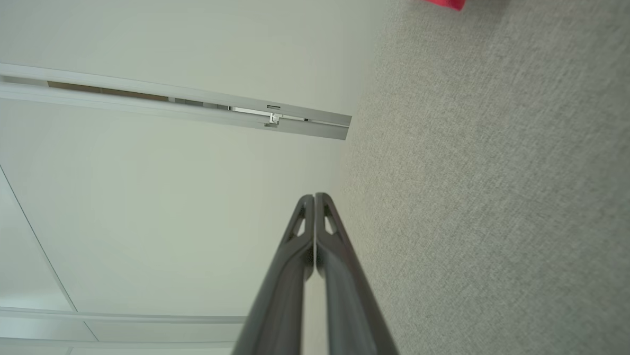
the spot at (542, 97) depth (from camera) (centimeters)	13
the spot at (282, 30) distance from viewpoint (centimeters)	61
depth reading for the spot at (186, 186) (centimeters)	80
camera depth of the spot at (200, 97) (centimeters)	66
